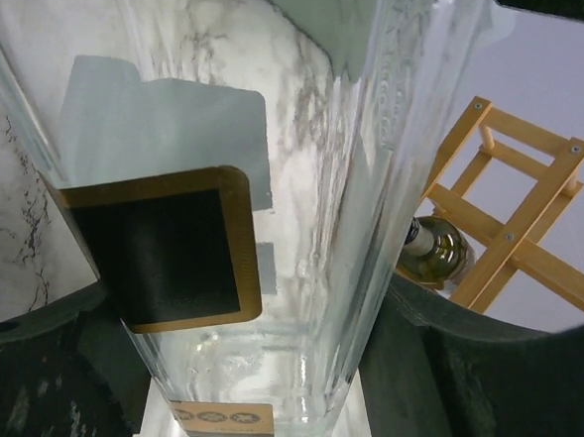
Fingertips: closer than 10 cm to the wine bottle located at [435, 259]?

Nope

